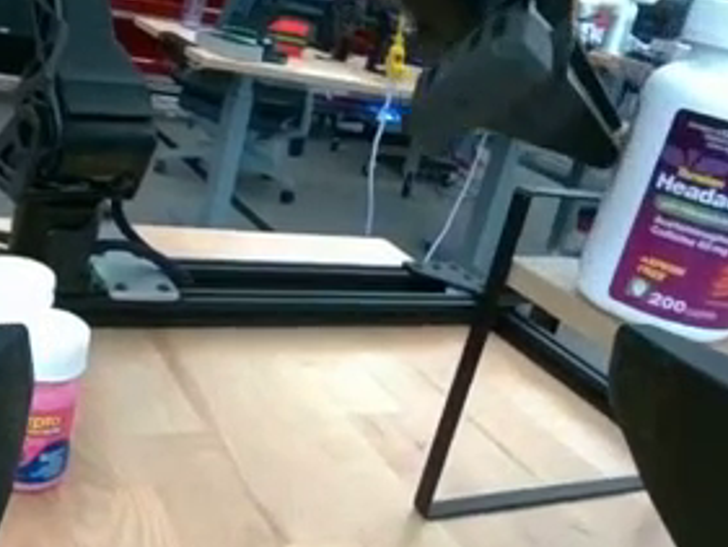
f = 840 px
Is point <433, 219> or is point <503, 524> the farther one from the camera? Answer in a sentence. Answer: Of point <433, 219> and point <503, 524>, the one farther from the camera is point <433, 219>.
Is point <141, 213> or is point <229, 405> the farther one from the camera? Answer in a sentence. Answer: Of point <141, 213> and point <229, 405>, the one farther from the camera is point <141, 213>.
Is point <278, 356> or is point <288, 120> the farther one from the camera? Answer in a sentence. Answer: Of point <278, 356> and point <288, 120>, the one farther from the camera is point <288, 120>.
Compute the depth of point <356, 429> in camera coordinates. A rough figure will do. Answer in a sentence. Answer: Point <356, 429> sits 20 in from the camera.
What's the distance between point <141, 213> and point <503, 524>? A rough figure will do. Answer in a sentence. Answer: A string stretched from point <141, 213> to point <503, 524> would measure 108 in.
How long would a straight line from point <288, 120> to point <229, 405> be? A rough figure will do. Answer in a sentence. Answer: Between point <288, 120> and point <229, 405>, the distance is 132 in.
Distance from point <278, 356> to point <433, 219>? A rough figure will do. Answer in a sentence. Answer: A string stretched from point <433, 219> to point <278, 356> would measure 133 in.
